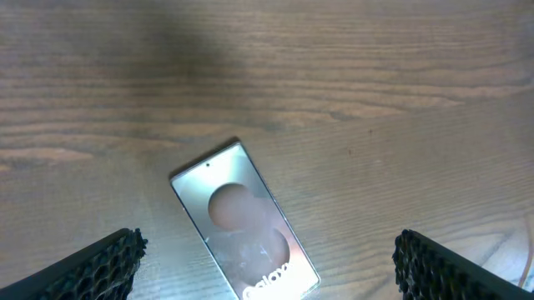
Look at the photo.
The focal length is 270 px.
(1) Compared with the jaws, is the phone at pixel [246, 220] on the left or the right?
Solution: Left.
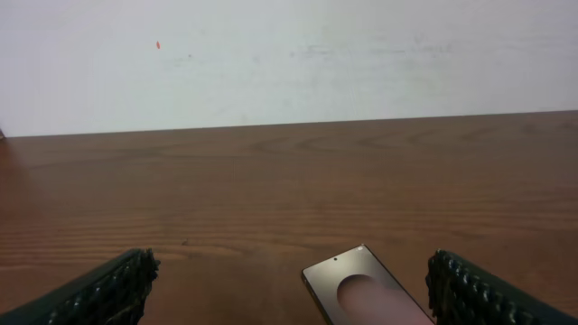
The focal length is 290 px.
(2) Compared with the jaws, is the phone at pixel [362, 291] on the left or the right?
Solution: Right.
